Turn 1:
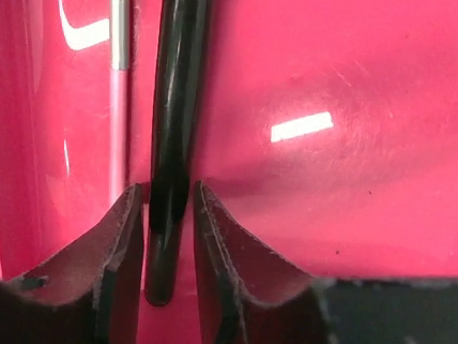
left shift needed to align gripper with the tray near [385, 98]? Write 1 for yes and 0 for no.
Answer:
0
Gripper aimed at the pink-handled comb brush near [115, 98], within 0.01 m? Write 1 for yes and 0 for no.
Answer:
0
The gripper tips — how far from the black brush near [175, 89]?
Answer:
0.039 m
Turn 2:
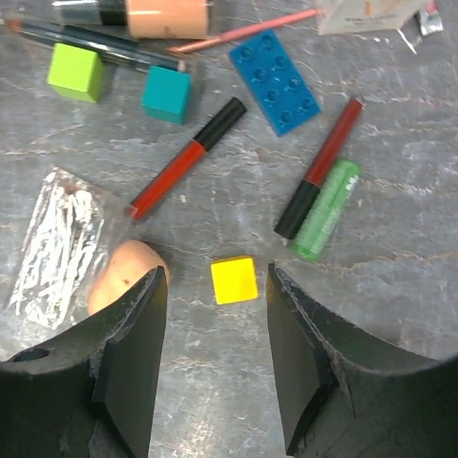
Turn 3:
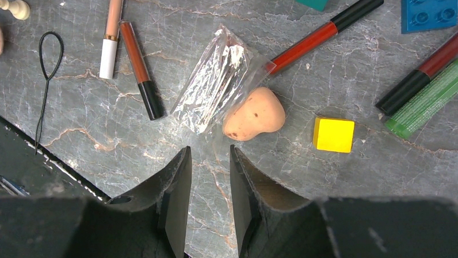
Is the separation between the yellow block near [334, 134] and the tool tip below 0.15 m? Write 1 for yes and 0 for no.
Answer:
1
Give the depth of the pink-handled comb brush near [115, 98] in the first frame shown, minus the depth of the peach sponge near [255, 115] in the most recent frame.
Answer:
-0.060 m
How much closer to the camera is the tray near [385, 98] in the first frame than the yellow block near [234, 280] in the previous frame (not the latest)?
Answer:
0.115 m
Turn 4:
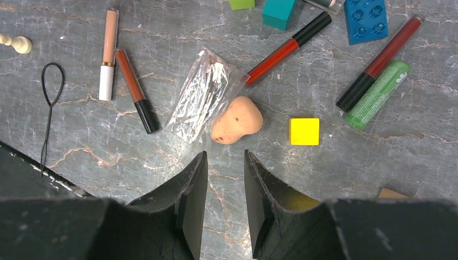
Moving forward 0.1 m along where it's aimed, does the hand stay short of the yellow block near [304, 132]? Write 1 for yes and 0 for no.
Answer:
0
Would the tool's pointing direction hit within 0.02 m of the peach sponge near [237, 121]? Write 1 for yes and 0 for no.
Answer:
0
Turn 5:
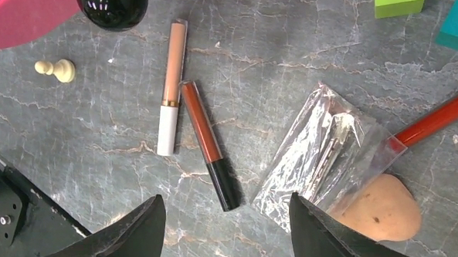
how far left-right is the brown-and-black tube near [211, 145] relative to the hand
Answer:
0.012 m left
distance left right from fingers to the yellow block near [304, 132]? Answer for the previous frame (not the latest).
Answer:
0.072 m right
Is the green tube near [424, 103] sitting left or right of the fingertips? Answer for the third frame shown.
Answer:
right
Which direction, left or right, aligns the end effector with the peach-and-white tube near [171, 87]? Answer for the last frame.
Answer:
left
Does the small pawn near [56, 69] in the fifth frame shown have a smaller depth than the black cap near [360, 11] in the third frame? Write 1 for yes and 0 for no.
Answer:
0
